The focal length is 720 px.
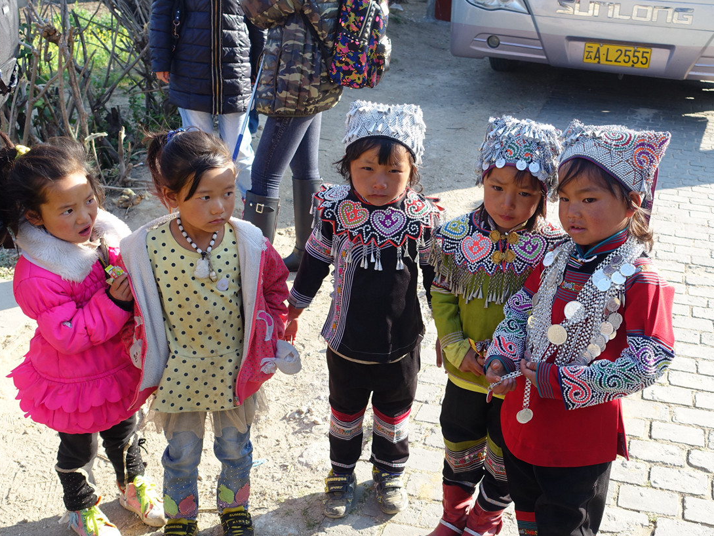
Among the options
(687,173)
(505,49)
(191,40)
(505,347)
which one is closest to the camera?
(505,347)

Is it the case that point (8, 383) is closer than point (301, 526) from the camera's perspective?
No

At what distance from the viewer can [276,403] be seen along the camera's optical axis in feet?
11.0

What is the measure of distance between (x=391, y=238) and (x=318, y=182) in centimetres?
197

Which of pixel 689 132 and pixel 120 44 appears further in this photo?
pixel 120 44

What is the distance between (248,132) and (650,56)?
3913 millimetres

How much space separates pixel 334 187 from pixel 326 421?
116 centimetres

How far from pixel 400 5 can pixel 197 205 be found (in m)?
10.4

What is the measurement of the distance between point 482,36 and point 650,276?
554cm

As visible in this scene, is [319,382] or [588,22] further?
[588,22]

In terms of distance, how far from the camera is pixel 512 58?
22.6 feet

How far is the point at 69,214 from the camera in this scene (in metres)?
2.27

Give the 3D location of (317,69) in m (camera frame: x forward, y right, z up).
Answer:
(3.67, -0.20, 1.01)

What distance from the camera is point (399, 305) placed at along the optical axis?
7.99ft

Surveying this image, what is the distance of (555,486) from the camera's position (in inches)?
78.4

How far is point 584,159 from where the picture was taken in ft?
6.20

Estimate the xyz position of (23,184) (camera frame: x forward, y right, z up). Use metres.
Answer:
(2.24, -1.01, 0.25)

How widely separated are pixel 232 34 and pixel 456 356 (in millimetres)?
2546

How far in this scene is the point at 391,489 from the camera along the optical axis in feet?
8.79

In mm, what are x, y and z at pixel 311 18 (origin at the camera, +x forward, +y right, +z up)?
(3568, -221, 1228)

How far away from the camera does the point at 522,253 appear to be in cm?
220

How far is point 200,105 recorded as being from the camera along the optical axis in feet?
13.3

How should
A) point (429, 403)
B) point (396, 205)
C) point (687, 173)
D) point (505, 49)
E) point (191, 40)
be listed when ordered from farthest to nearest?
1. point (505, 49)
2. point (687, 173)
3. point (191, 40)
4. point (429, 403)
5. point (396, 205)
